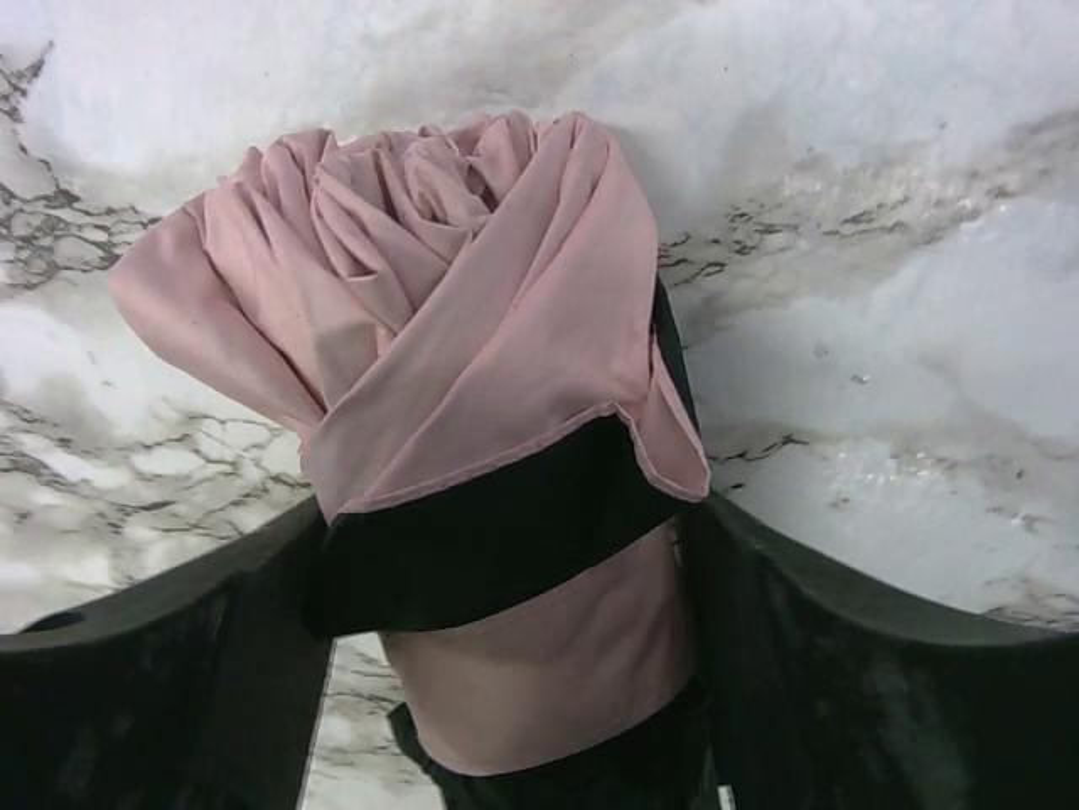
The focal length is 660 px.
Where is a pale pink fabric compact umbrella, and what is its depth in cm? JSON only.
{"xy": [429, 299], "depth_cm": 9.8}
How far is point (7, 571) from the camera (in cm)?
21.8
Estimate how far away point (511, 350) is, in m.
0.098
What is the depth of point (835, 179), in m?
0.131
